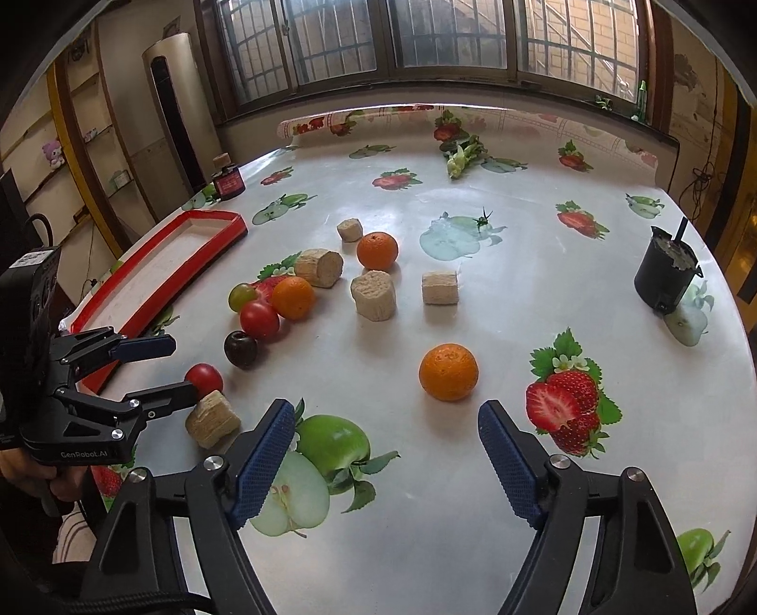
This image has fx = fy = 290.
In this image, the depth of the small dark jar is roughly 45cm.
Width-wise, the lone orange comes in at 3cm.
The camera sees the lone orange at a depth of 16cm.
